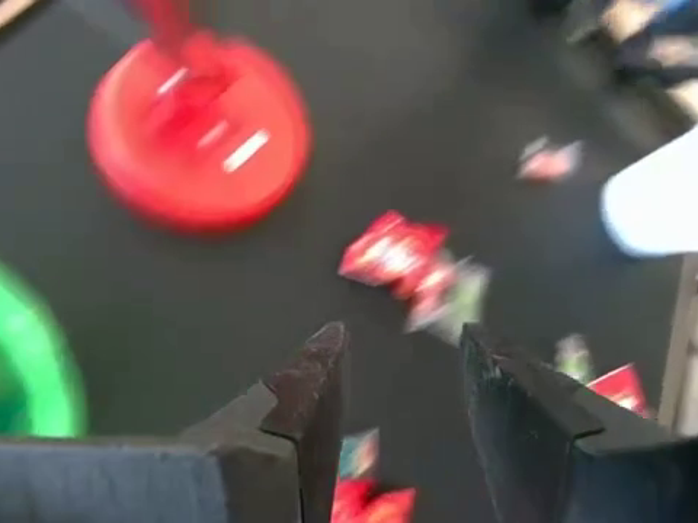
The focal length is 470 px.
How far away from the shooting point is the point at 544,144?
525mm

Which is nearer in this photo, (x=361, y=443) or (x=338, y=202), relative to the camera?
(x=361, y=443)

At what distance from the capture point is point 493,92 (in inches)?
20.11

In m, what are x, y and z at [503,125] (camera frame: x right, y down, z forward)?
(0.169, -0.148, 0.506)

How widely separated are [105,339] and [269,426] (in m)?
0.29

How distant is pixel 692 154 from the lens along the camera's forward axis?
18.47 inches

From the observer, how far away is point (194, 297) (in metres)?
0.34

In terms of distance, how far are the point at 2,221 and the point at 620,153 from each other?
2.101 feet

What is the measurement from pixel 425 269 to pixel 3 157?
0.32 meters

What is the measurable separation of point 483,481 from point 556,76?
466mm

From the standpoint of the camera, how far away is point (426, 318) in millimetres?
412

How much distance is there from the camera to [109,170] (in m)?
0.33

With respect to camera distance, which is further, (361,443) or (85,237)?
(361,443)

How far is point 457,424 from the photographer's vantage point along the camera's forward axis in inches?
15.78

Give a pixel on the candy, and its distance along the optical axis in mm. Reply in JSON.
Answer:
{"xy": [400, 253], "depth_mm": 395}

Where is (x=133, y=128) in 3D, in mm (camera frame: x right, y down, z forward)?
(-144, -89, 320)

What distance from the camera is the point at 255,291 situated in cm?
35.7

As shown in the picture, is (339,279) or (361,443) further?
(339,279)
